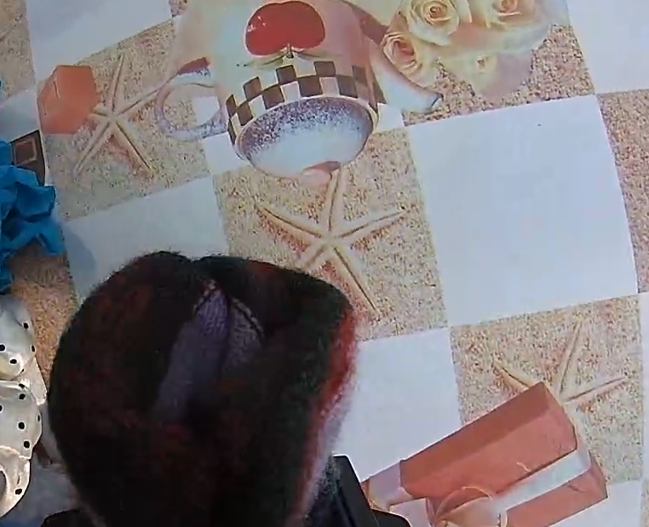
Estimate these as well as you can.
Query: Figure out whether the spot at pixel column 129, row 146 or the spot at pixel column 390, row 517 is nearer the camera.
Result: the spot at pixel column 390, row 517
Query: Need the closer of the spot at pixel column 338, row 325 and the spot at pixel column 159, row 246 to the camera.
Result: the spot at pixel column 338, row 325
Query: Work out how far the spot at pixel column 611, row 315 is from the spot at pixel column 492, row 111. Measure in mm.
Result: around 73 millimetres
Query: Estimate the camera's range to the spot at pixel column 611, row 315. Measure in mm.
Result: around 152 millimetres
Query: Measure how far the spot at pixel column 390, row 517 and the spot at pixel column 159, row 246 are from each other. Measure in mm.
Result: around 126 millimetres
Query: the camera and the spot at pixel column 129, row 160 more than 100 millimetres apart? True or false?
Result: true
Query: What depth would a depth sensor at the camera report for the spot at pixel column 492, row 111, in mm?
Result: around 156 millimetres
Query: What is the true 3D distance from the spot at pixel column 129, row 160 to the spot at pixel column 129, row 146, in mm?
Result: around 5 millimetres
